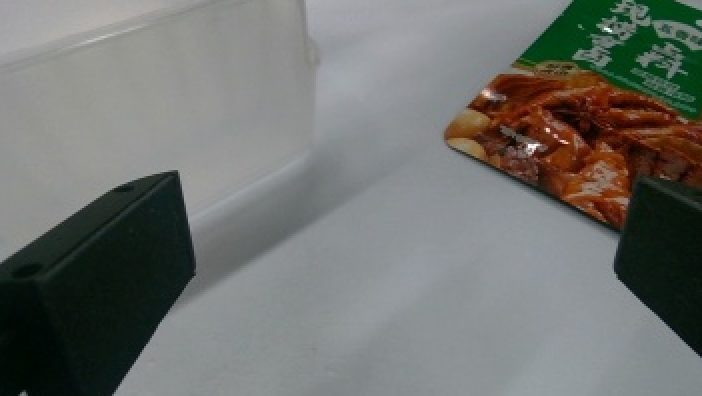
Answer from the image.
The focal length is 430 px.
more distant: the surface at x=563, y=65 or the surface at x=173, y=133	the surface at x=563, y=65
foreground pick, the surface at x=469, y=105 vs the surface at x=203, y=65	the surface at x=203, y=65
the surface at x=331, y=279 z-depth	17.5 cm
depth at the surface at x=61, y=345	5.9 cm
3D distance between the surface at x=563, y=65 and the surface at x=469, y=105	7.1 cm
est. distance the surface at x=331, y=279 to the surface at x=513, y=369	7.5 cm
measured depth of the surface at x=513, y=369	15.1 cm
